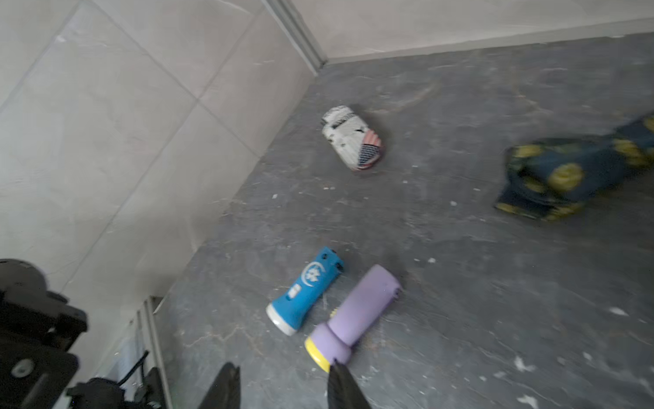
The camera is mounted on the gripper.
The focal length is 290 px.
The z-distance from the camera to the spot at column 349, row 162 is 18 inches.
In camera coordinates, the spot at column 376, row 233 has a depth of 16 inches.
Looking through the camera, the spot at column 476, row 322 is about 11 inches away.
